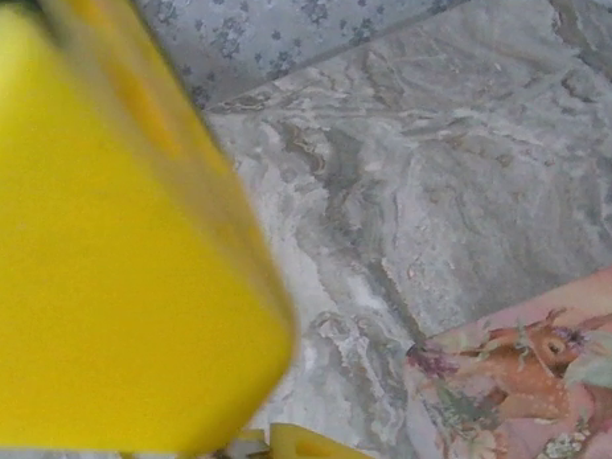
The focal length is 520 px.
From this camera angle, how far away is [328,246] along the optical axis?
418mm

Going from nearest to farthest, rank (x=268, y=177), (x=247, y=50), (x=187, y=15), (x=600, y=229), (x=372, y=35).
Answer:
(x=600, y=229) < (x=268, y=177) < (x=187, y=15) < (x=247, y=50) < (x=372, y=35)

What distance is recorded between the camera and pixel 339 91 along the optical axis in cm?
55.5

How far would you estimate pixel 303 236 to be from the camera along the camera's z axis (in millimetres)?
429

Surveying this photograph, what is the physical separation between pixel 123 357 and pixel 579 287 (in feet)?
0.897

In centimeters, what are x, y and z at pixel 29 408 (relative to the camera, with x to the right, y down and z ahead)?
(-2.2, 1.4, 3.8)

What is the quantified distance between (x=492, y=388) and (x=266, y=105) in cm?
40.1

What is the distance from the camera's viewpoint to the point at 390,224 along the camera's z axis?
426 mm

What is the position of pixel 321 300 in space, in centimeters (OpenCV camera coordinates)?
(1.1, 5.3, 38.5)

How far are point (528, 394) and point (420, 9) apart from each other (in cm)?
59.1

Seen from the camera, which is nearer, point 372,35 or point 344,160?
point 344,160

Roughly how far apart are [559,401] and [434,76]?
39.4cm

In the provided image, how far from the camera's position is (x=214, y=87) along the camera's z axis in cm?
63.9

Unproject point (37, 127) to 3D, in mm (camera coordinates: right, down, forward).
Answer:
(-17, -6, 31)

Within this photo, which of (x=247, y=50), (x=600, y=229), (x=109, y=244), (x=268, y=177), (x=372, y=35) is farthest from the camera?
(x=372, y=35)

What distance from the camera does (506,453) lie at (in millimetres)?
220

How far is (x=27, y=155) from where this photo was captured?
0.104 feet

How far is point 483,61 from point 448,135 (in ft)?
0.400

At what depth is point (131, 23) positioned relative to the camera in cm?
6.5

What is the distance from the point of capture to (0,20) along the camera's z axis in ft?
0.099

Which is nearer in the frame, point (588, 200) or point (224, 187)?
point (224, 187)

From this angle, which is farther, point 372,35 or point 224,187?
point 372,35

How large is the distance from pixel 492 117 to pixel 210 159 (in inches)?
18.73
